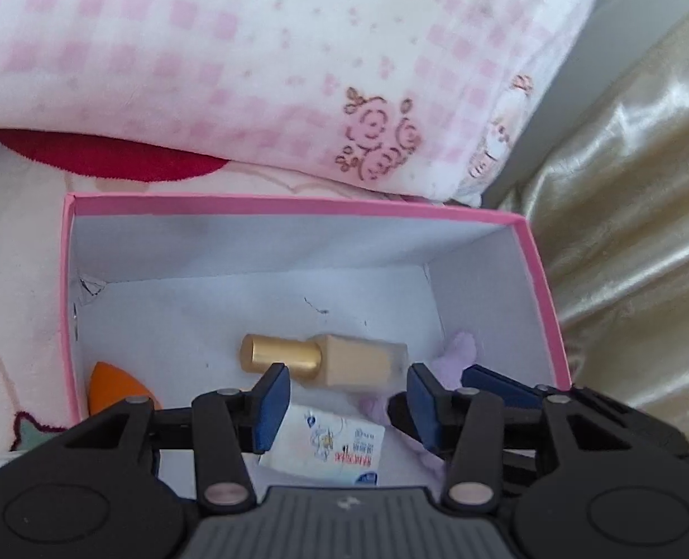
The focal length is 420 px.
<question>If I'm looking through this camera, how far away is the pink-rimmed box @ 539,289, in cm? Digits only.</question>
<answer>27.5</answer>
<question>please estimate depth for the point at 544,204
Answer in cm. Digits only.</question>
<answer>59.5</answer>
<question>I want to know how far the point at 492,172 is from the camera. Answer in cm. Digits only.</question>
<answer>42.5</answer>
